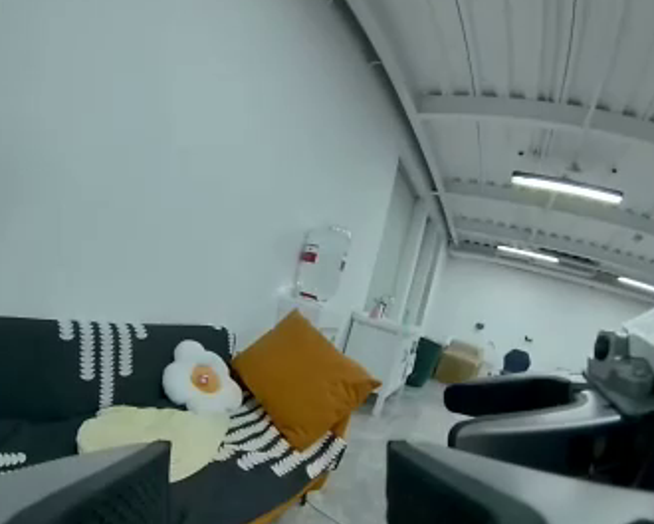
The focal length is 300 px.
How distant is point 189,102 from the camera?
98.5 centimetres

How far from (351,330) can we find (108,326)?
2.074m

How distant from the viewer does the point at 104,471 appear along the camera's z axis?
47 millimetres

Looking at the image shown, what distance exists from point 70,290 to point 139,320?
0.284 metres

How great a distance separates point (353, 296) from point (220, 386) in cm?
165.7

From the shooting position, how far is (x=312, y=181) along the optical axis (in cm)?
176.1

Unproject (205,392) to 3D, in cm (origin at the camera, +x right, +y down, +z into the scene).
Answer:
(-44.2, 47.7, 97.0)

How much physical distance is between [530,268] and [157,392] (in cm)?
601.4

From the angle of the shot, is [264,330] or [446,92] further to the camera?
[446,92]

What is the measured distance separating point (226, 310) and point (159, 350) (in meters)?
0.420

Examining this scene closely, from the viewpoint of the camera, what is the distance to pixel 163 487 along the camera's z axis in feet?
0.208

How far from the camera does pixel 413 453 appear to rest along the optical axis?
7.5 cm

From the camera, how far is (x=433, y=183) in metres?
4.309

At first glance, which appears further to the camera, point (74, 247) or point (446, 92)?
point (446, 92)

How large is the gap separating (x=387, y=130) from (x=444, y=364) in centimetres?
341.6

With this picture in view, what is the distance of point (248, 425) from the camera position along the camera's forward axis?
3.053ft

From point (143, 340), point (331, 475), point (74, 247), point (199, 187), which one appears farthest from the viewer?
point (331, 475)

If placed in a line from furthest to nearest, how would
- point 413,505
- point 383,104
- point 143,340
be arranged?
1. point 383,104
2. point 143,340
3. point 413,505

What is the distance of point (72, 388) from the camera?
64.3cm

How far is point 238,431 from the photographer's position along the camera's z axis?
87.5 cm

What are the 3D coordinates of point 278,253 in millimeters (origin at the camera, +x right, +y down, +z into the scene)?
(-260, -51, 1602)

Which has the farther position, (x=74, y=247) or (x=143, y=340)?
(x=143, y=340)

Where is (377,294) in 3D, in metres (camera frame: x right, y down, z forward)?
(0.570, 0.361, 3.360)
